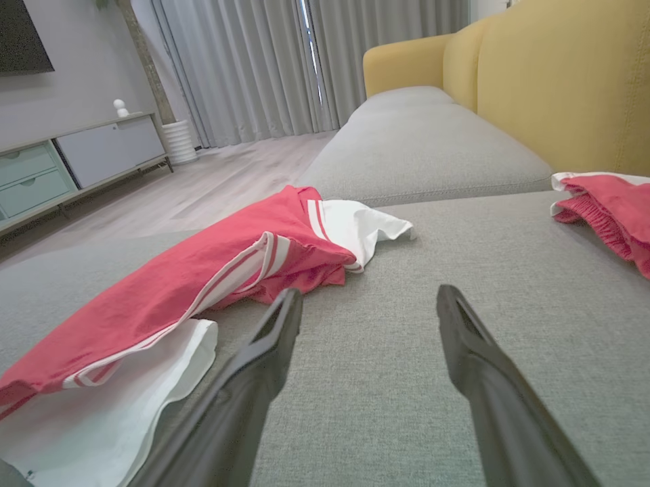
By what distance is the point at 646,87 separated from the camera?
431mm

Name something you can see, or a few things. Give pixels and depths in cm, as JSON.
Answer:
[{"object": "garment", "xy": [202, 270], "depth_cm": 28.2}]

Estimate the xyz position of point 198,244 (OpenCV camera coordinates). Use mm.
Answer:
(-109, 2, 305)

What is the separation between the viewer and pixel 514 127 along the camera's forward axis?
0.908m

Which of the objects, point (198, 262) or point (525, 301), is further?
point (198, 262)

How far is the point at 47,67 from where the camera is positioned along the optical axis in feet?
7.796

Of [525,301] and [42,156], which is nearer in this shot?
[525,301]

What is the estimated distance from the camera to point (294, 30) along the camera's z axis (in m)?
3.335

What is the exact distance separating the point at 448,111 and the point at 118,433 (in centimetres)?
130.5

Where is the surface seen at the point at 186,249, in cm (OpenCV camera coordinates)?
(-11.8, 0.6, 30.2)

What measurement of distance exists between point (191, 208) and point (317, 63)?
2223mm

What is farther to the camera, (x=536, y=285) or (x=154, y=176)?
(x=154, y=176)

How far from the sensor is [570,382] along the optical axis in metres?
0.168

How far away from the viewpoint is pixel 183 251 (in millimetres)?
302

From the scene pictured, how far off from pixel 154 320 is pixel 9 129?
9.038 ft

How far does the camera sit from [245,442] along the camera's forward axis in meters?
0.066

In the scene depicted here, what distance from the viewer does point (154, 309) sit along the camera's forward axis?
0.259 meters

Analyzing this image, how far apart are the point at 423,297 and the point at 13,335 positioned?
0.386 meters
